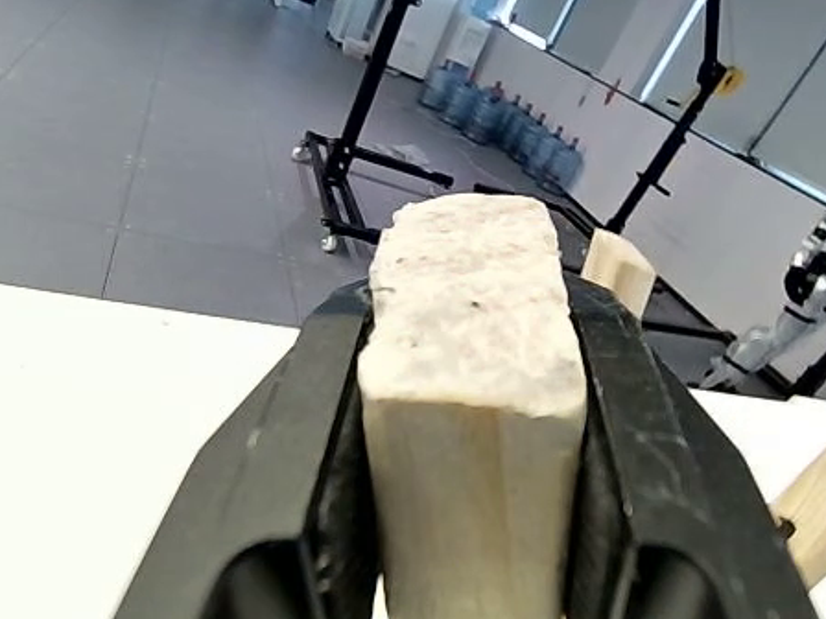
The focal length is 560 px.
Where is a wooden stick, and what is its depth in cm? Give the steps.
Location: (471, 365)
Edges: (364, 417), (585, 417)
Size in pixels = 585 - 364 = 221 px
Actual size: about 2.4 cm
Distance from the camera = focal length * actual size / size in pixels = 560 * 2.4 / 221 = 6.1 cm
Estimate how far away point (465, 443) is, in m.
0.06
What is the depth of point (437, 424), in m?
0.06
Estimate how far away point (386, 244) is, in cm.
8.3
